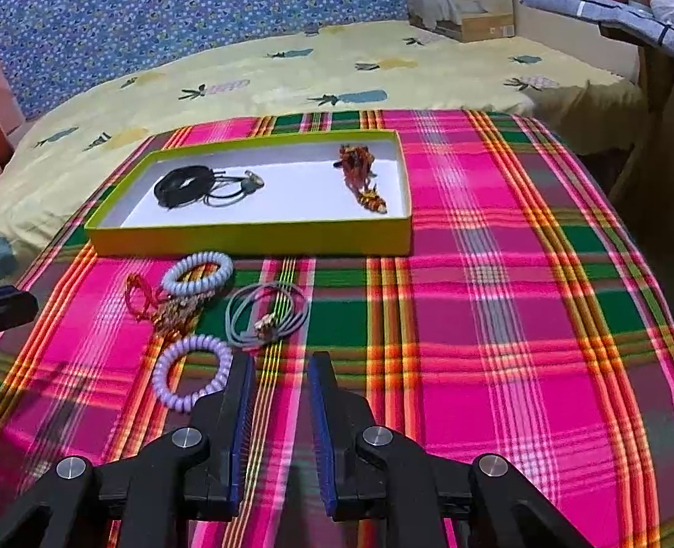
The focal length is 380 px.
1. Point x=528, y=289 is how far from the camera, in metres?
~0.243 metres
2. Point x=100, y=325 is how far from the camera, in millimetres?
~243 millimetres
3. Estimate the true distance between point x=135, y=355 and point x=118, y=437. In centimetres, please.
~6.2 centimetres
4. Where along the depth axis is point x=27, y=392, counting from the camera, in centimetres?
~19.7 centimetres
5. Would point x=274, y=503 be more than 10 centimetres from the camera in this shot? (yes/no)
Yes
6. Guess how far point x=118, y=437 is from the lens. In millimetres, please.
~180 millimetres
